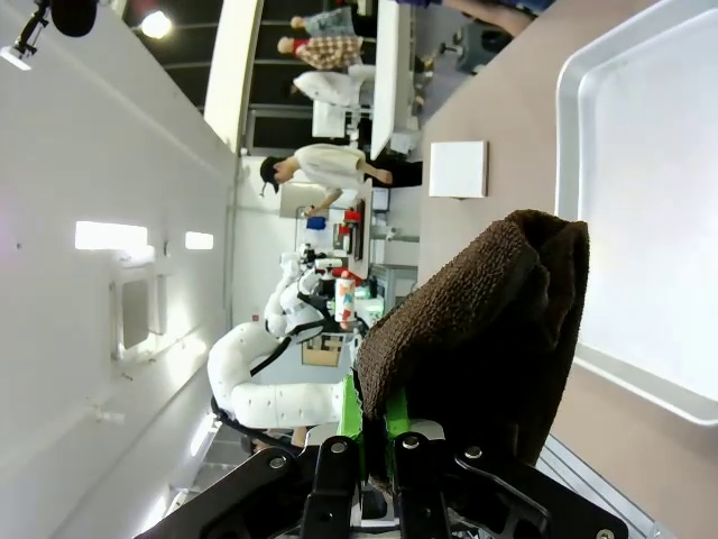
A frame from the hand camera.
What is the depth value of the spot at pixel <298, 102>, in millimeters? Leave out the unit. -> 5809
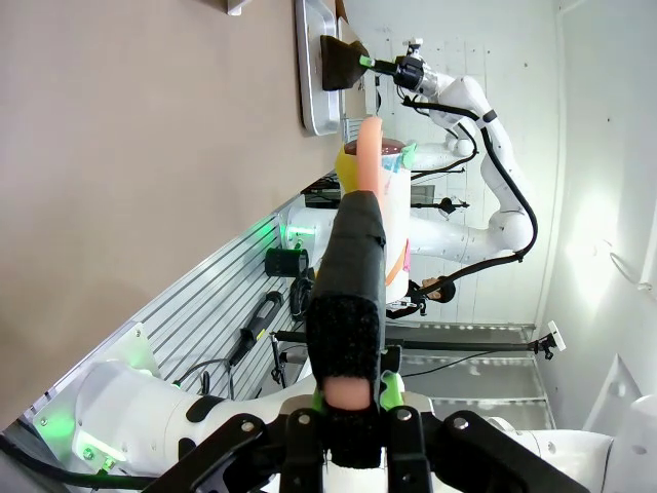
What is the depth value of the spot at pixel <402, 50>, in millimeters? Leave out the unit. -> 3537
